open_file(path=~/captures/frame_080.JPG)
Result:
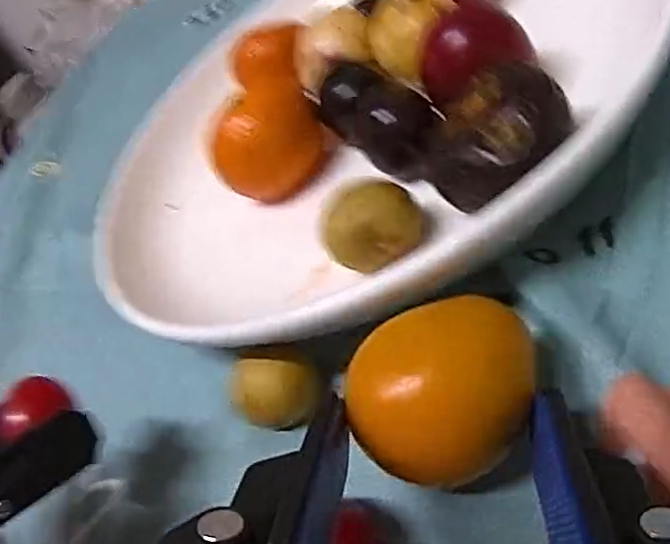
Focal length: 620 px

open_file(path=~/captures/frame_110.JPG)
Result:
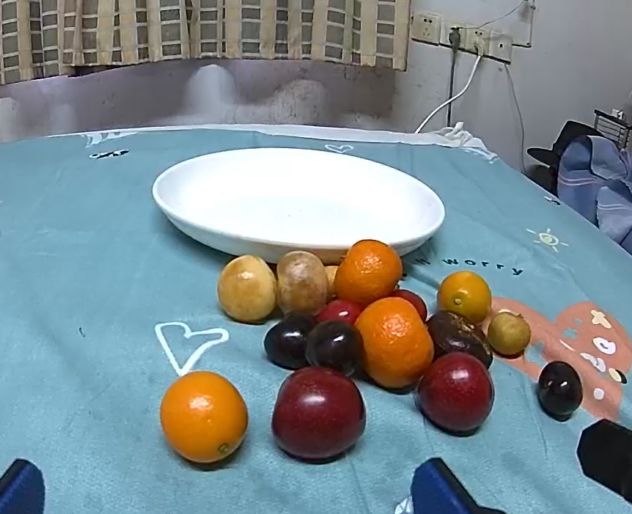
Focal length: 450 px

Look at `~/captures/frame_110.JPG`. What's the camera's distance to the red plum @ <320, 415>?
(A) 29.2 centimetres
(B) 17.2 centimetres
B

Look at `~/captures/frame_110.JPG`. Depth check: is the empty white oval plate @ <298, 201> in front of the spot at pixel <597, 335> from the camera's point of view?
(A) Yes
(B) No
B

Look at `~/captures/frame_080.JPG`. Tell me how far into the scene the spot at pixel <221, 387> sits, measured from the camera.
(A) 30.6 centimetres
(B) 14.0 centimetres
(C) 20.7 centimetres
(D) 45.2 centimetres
C

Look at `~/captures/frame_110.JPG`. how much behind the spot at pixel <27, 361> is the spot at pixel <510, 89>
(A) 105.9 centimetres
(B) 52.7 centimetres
A

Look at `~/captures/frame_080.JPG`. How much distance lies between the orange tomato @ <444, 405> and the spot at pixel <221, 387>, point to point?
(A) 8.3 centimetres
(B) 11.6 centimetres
B

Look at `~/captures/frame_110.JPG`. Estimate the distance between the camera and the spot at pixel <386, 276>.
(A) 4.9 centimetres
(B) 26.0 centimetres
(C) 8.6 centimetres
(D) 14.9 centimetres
B

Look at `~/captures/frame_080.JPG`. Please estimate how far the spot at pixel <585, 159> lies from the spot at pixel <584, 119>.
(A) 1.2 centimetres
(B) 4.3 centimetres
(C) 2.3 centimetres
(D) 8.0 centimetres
B

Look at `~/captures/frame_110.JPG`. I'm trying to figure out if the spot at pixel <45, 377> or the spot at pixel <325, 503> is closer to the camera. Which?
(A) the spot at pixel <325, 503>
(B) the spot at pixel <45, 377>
A

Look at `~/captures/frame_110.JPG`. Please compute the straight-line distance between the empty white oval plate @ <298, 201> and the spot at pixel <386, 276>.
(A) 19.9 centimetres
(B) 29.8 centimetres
A

